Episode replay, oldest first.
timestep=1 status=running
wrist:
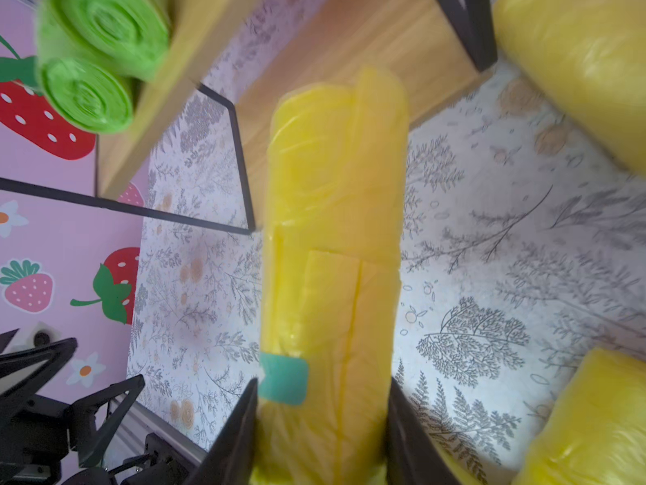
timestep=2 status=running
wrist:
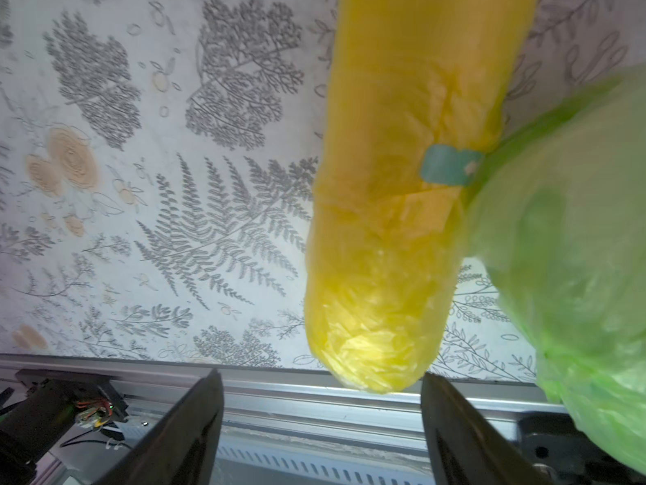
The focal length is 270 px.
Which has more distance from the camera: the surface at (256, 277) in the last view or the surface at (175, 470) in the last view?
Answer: The surface at (256, 277) in the last view sits farther back.
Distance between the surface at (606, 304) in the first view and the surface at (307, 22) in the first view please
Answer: They're about 40.4 centimeters apart.
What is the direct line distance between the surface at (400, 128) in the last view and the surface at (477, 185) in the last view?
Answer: Roughly 3.3 centimeters.
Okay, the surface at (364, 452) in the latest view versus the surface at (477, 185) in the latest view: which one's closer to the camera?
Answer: Going with the surface at (477, 185) in the latest view.
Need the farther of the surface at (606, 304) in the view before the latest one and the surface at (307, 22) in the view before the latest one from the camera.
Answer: Looks like the surface at (307, 22) in the view before the latest one.
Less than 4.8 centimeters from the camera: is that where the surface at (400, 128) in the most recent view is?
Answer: No
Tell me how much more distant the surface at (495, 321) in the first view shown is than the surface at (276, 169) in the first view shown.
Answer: I'd say 10.7 centimeters.
